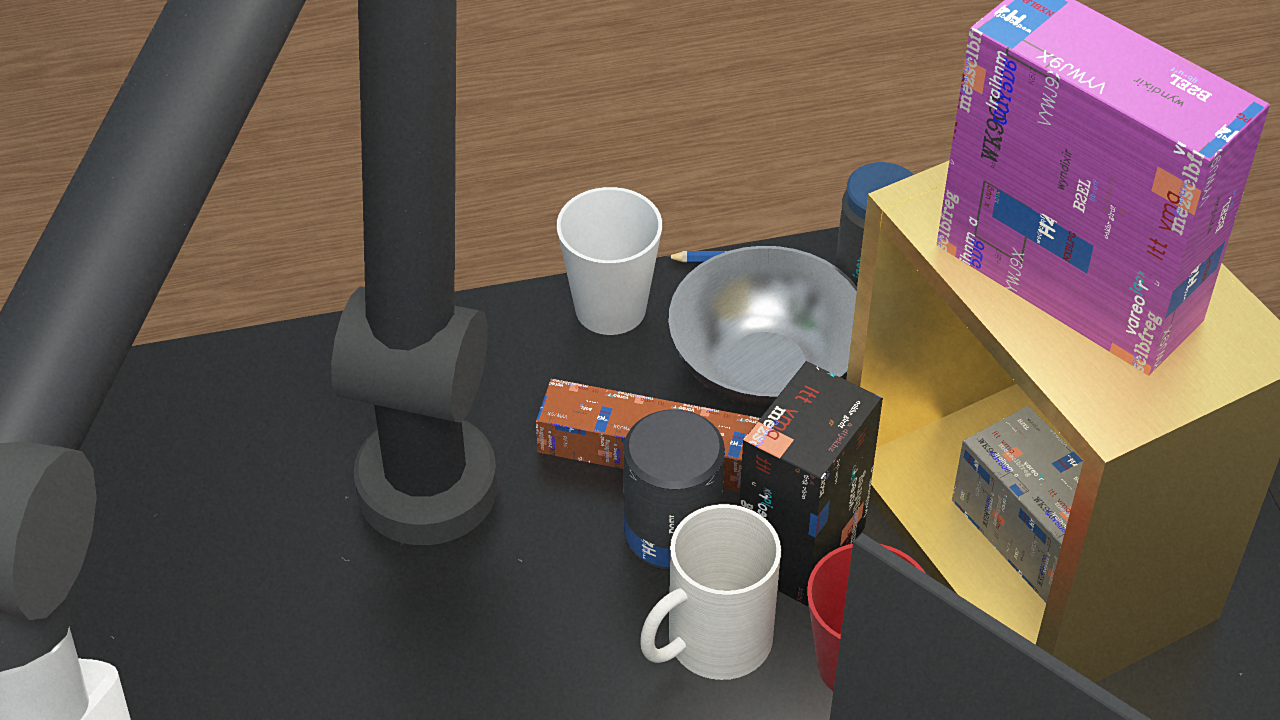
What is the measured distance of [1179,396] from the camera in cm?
134.1

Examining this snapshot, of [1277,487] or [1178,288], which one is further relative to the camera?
[1277,487]

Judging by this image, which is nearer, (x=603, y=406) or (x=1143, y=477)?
(x=1143, y=477)

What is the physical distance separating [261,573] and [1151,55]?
764 mm

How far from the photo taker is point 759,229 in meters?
3.124

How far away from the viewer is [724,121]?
327.3cm

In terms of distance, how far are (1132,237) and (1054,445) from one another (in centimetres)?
31.5

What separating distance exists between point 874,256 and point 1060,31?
258mm

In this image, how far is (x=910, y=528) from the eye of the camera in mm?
1614

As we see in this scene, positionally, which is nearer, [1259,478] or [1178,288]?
[1178,288]

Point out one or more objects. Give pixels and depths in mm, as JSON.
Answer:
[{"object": "mug", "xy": [718, 617], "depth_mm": 1486}, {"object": "box", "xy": [1096, 174], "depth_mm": 1277}]

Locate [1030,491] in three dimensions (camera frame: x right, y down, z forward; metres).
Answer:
(0.283, 0.095, 1.543)

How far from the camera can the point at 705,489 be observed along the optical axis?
154.1cm

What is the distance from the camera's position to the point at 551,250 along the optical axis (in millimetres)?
3096

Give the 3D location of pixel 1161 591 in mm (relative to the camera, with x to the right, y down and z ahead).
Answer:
(366, 162, 1491)

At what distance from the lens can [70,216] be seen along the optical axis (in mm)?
1052

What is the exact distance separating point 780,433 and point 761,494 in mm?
55

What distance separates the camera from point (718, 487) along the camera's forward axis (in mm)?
1558
